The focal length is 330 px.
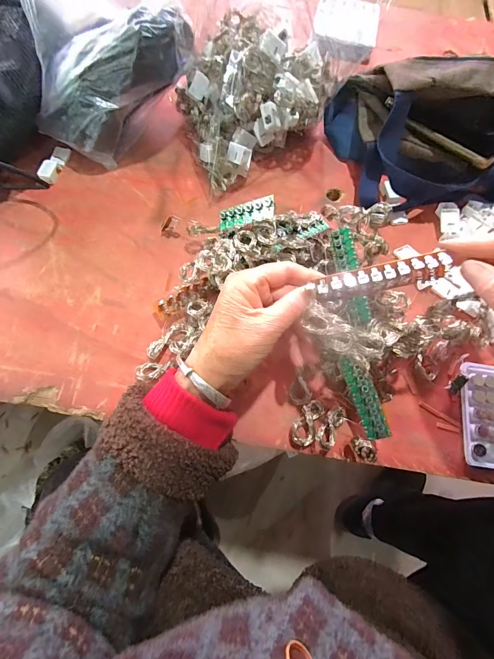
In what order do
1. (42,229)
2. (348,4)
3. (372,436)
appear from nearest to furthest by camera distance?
1. (372,436)
2. (42,229)
3. (348,4)

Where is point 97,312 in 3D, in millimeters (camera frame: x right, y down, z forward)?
(-157, -18, 342)

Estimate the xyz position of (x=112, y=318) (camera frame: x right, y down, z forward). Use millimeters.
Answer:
(-141, -12, 341)

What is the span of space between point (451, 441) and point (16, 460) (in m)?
0.933

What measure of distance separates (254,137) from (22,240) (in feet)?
0.965

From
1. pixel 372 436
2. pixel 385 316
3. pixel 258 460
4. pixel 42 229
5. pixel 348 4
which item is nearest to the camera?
pixel 372 436

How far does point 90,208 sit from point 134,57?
0.161 meters

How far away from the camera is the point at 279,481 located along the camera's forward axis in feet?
2.572

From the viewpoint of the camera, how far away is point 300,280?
26.0 centimetres

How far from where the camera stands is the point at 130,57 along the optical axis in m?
0.328

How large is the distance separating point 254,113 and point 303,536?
825mm

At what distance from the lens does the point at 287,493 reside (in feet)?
2.543

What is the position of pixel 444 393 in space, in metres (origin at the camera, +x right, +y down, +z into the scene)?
(0.194, 0.063, 0.320)

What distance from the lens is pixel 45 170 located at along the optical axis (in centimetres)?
39.5

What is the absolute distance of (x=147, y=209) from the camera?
0.385 meters

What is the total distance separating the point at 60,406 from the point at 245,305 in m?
0.211

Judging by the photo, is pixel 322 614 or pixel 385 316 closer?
pixel 322 614

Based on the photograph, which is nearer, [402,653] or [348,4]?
[402,653]

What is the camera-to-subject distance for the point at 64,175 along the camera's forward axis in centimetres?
40.4

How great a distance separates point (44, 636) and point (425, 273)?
0.356 m

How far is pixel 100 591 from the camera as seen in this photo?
9.21 inches

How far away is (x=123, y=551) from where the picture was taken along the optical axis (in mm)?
237

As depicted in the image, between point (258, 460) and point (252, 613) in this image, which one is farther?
point (258, 460)
